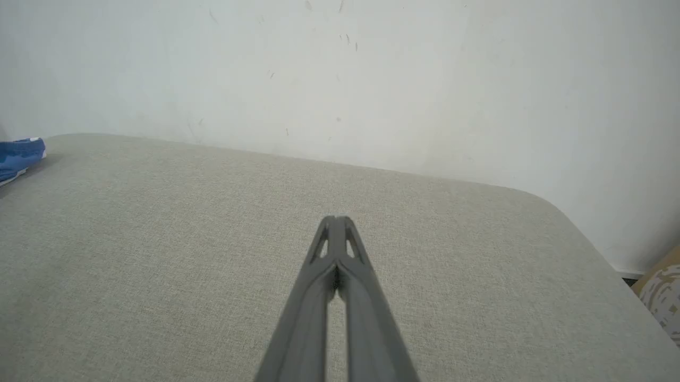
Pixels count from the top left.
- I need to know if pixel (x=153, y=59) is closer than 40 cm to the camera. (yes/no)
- No.
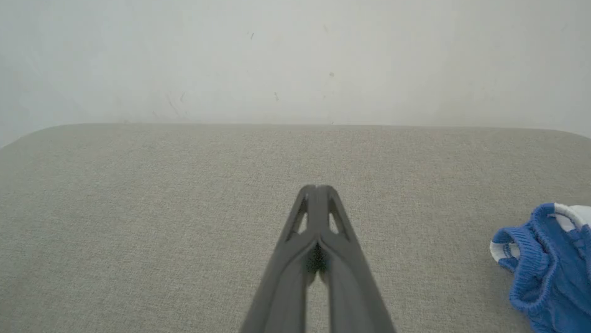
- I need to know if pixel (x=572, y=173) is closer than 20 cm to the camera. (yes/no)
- No.
